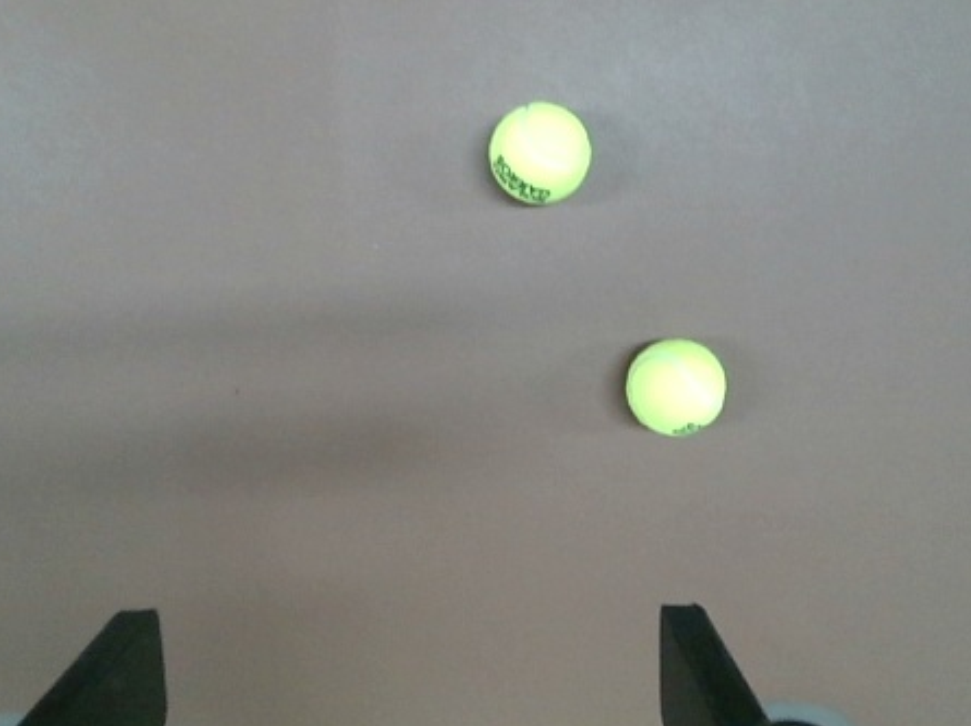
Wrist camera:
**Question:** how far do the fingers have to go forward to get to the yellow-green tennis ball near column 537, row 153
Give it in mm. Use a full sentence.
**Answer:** The approach depth from the fingertips to the yellow-green tennis ball near column 537, row 153 is about 400 millimeters.

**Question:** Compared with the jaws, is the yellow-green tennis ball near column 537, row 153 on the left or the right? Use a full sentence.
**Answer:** From the hand's current position, the yellow-green tennis ball near column 537, row 153 is to the right.

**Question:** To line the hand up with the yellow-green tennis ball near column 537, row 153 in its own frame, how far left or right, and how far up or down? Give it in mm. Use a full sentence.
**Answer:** In gripper coordinates, pointing the fingers straight at the yellow-green tennis ball near column 537, row 153 calls for a shift of 60 millimeters right and 119 millimeters up.

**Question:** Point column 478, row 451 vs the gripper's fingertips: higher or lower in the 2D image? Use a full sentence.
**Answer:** In the 2D image, point column 478, row 451 appears higher than the gripper's fingertips.

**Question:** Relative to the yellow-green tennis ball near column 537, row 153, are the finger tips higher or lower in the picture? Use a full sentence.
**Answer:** The finger tips are lower in the picture.

